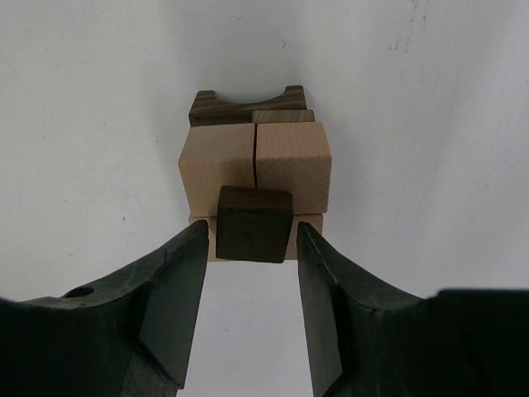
The distance separating the single dark brown cube from the fingertips is 8 mm.
